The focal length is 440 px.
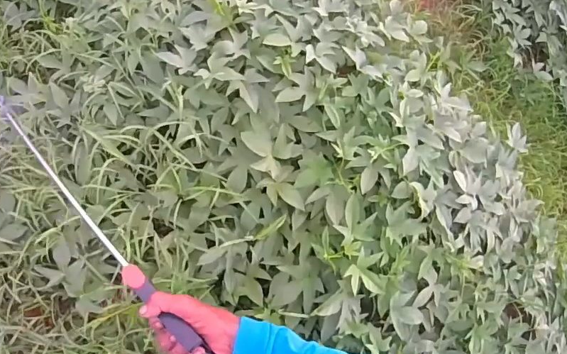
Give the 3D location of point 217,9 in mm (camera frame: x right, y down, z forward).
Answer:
(-178, -480, 1173)

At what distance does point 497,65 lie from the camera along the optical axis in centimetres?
167.7

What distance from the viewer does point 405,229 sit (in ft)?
3.943

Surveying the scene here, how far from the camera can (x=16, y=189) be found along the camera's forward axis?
1.011m

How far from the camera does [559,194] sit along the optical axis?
1.596 m

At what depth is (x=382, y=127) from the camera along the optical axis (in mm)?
1288

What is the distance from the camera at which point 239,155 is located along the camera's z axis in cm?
119.4

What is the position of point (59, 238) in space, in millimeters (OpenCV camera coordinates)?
(-587, 169, 1038)

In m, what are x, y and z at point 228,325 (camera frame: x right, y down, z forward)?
(-0.057, 0.164, 0.459)

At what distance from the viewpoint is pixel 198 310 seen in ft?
1.512

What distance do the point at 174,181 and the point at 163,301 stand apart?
0.687m

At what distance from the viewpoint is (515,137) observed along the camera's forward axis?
5.028ft

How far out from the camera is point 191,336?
0.456 meters

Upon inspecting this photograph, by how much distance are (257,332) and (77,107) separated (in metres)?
0.993
